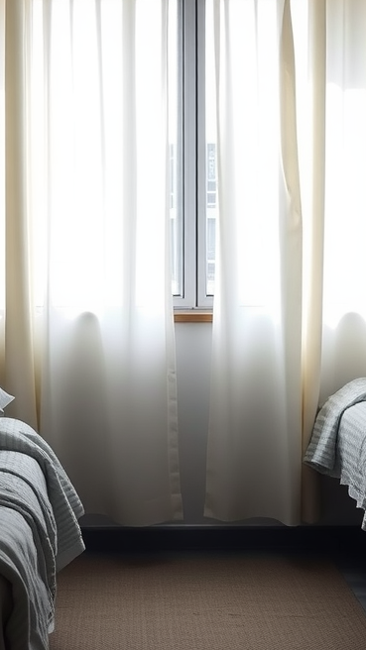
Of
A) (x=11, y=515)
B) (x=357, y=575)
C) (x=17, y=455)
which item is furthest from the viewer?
(x=357, y=575)

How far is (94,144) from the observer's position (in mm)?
3544

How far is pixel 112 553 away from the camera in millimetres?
3630

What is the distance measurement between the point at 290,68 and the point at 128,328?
48.6 inches

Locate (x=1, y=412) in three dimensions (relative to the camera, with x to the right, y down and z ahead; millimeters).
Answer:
(-571, 276, 2747)

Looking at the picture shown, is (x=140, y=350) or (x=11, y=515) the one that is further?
(x=140, y=350)

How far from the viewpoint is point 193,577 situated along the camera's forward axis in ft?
10.9

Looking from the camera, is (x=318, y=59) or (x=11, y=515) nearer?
(x=11, y=515)

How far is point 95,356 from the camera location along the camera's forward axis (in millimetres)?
3570

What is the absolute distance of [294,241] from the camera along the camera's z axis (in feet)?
11.5

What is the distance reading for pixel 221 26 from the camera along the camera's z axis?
139 inches

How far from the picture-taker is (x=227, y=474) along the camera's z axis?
3.56 m

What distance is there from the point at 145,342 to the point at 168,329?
0.11m

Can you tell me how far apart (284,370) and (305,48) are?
133 centimetres

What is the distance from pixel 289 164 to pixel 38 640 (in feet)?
7.76

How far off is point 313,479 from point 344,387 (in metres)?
0.40

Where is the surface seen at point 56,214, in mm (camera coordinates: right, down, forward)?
(-512, -446, 3517)

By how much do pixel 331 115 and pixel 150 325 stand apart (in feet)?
3.73

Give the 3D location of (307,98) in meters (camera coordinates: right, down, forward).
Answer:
(0.51, -0.93, 3.56)

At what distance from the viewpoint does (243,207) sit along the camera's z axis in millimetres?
3573

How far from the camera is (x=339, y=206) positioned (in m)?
3.58

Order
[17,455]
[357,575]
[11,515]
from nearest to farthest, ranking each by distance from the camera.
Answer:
[11,515] < [17,455] < [357,575]

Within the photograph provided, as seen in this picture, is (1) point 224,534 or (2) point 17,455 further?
(1) point 224,534
